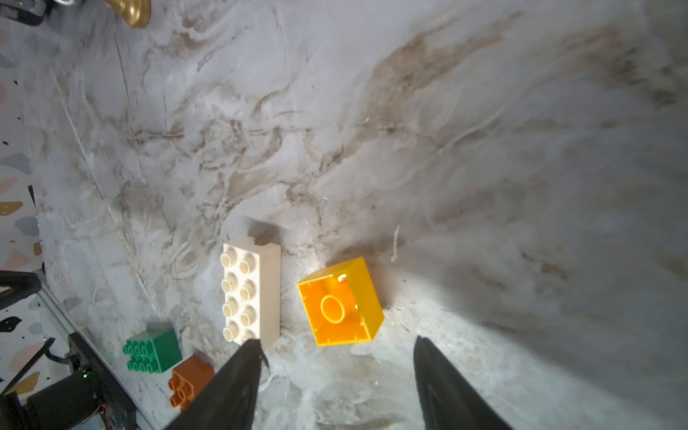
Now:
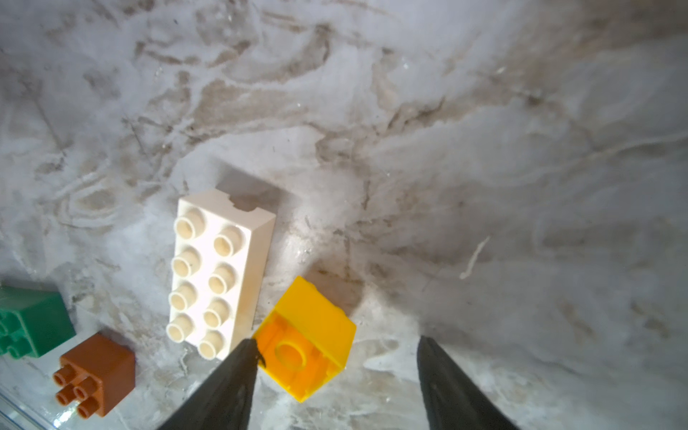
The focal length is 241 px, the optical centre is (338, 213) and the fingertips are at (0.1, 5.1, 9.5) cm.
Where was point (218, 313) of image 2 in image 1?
[248, 315]
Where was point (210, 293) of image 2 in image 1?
[243, 302]
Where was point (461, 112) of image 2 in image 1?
[354, 150]
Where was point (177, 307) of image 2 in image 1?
[227, 315]
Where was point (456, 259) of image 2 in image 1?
[384, 247]
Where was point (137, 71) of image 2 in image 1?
[200, 179]
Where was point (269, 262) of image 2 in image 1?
[281, 279]
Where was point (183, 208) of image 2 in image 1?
[225, 248]
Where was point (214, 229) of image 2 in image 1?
[240, 258]
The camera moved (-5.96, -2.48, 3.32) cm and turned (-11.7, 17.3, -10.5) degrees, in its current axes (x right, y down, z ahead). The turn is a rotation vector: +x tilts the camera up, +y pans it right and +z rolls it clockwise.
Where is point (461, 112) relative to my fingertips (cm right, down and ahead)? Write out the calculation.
Same point in image 1: (354, 150)
Lens distortion: small
With the camera's turn undone = (354, 150) rotated by (11.7, -17.3, 10.5) degrees = (296, 89)
Parallax in x = 296 − 461 = -165 px
Pixels from centre = 296 − 338 = -42 px
Depth = (focal length × move right − pixels from centre × move ahead) / parallax = (241 × (-5.96) − (-42) × 3.32) / (-165) = (-1436.36 − (-139.44)) / (-165) = -1296.92 / (-165) = 7.9 cm
Right of the camera ≈ 4.0 cm
Down from the camera ≈ -3.1 cm
From the fingertips = (right, down, depth) − fingertips = (4.0, -3.1, 7.9) − (0.1, 5.1, 9.5) = (3.9, -8.2, -1.6) cm
Would the fingertips close on that exact spot? no
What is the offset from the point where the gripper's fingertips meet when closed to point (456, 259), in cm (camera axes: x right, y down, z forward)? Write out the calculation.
Same point in image 1: (384, 247)
Lens distortion: small
With the camera's turn undone = (384, 247) rotated by (11.7, -17.3, 10.5) degrees = (308, 198)
Parallax in x = 308 − 456 = -148 px
Pixels from centre = 308 − 338 = -30 px
Depth = (focal length × move right − pixels from centre × move ahead) / parallax = (241 × (-5.96) − (-30) × 3.32) / (-148) = (-1436.36 − (-99.6)) / (-148) = -1336.76 / (-148) = 9.0 cm
Right of the camera = (x − centre x) × depth / focal length = (456 − 338) × 9.0 / 241 = 4.4 cm
Down from the camera = (y − centre y) × depth / focal length = (259 − 213) × 9.0 / 241 = 1.7 cm
From the fingertips = (right, down, depth) − fingertips = (4.4, 1.7, 9.0) − (0.1, 5.1, 9.5) = (4.3, -3.4, -0.5) cm
Would the fingertips close on that exact spot? no
